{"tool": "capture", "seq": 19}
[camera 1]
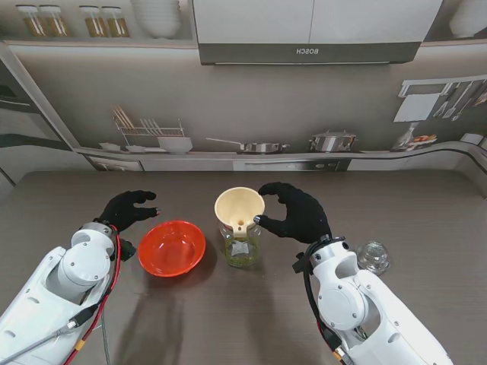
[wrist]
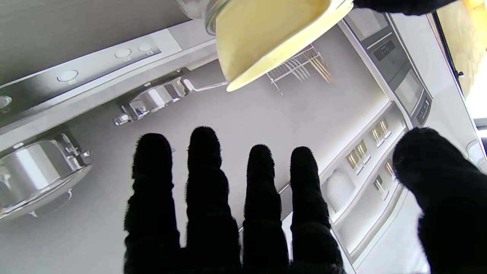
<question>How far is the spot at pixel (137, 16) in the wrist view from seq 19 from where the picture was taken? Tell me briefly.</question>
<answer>Roughly 35.5 centimeters.</answer>
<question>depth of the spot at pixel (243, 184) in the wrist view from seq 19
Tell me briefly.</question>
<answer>It's about 44.3 centimeters away.</answer>
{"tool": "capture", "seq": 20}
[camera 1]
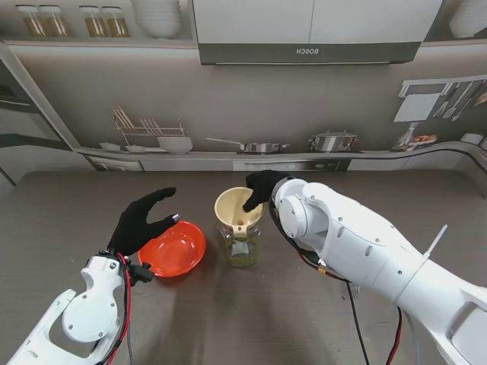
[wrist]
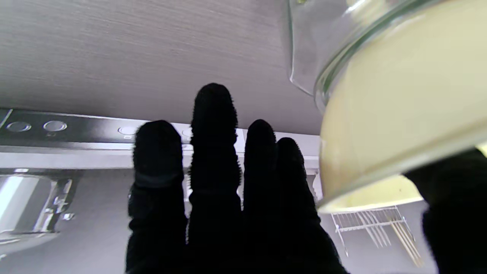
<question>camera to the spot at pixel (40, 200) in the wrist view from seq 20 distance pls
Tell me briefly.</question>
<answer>26.4 centimeters from the camera.</answer>
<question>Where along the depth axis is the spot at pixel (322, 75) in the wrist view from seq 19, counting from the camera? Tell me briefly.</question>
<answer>I'd estimate 60.1 centimeters.</answer>
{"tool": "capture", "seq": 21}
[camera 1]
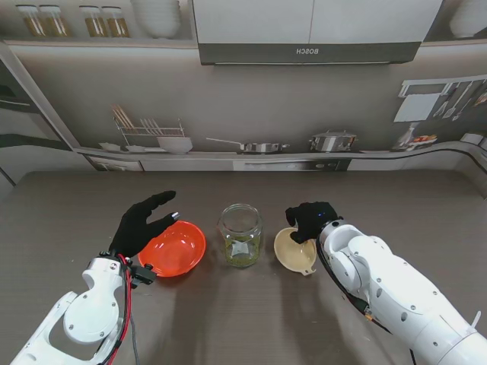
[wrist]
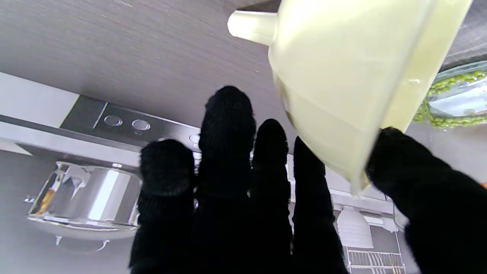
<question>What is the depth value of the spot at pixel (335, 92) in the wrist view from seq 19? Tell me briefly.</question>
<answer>Estimated at 61.0 centimeters.</answer>
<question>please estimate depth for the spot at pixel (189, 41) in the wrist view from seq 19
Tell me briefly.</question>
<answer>Looks like 46.3 centimeters.</answer>
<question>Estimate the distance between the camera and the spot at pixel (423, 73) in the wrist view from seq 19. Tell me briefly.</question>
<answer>98.2 centimeters, roughly.</answer>
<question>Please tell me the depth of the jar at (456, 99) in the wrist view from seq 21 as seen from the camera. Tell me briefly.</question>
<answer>17.5 centimeters.</answer>
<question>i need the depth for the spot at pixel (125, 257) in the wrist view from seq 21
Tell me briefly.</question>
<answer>Roughly 29.4 centimeters from the viewpoint.</answer>
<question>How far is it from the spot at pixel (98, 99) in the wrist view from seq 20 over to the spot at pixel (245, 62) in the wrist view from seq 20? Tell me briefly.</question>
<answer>Around 23.1 centimeters.</answer>
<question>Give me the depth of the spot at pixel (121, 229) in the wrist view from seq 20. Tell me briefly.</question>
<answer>Depth: 27.4 centimeters.</answer>
